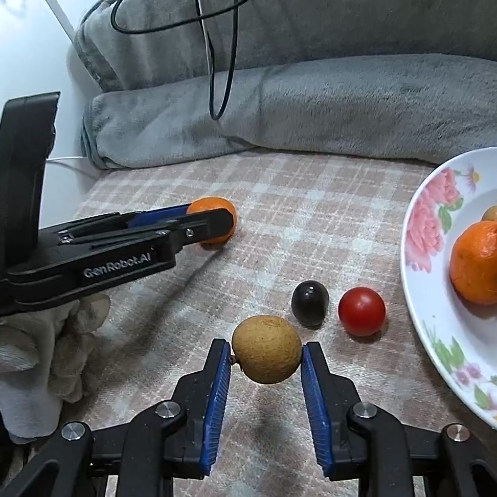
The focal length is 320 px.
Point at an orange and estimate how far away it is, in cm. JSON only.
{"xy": [215, 203], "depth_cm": 21.7}
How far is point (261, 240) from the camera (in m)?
0.22
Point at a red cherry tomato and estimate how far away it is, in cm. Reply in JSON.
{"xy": [361, 311], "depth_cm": 14.2}
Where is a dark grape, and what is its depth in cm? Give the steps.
Pixel: (310, 300)
Opposite edges: (305, 326), (314, 281)
Size in the image = sqrt((314 - 305)**2 + (326 - 281)**2) = 46 px
True size ~ 2.5 cm
Distance = focal length * true size / size in the image = 320 * 2.5 / 46 = 17.4 cm
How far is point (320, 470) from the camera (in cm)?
12.4
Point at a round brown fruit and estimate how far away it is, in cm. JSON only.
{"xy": [266, 349], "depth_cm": 11.0}
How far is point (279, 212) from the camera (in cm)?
22.7
